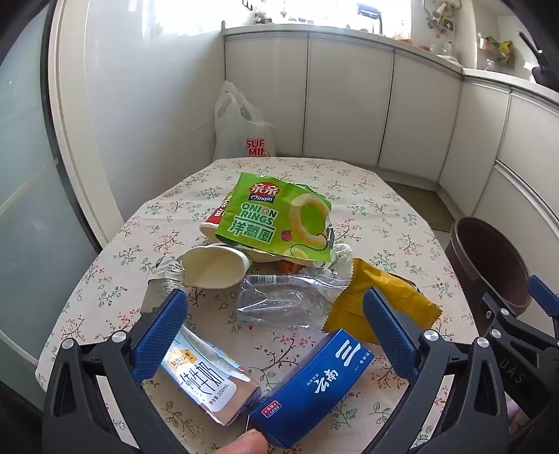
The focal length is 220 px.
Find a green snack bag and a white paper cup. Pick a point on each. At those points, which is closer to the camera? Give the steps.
Green snack bag: pixel (270, 215), depth ≈ 24.5 cm
White paper cup: pixel (212, 265), depth ≈ 21.4 cm
Depths: 21.4 < 24.5
Answer: white paper cup
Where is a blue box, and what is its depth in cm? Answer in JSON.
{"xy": [305, 396], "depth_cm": 12.0}
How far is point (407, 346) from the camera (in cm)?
6.1
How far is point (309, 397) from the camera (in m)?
0.120
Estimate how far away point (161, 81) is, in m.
0.481
